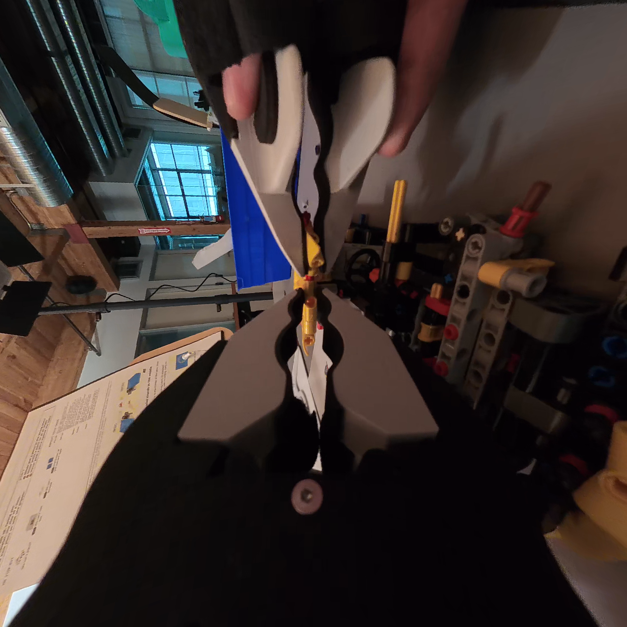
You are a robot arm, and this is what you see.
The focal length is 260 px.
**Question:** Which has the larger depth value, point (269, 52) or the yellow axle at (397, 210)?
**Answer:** yellow axle at (397, 210)

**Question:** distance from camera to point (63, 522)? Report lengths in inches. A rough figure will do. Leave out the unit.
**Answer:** 15

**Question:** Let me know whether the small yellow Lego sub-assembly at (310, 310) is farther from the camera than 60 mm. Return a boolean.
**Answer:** True

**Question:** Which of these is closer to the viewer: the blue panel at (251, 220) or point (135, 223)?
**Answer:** blue panel at (251, 220)

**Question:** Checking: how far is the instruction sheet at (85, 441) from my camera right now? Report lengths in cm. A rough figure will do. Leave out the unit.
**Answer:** 44

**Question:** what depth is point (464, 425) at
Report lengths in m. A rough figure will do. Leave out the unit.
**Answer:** 0.07

